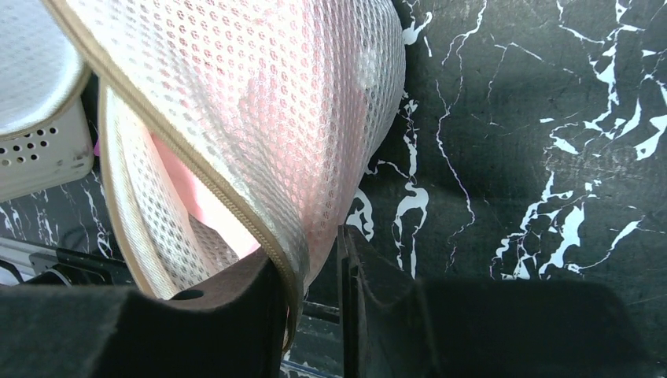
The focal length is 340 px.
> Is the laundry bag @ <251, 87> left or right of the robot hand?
left
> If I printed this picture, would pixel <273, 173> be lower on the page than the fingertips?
No
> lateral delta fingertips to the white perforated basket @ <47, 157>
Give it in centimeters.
26 left
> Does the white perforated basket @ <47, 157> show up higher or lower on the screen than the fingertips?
Higher
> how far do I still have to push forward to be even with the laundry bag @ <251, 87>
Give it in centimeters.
2
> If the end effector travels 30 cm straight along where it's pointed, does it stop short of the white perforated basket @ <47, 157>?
No
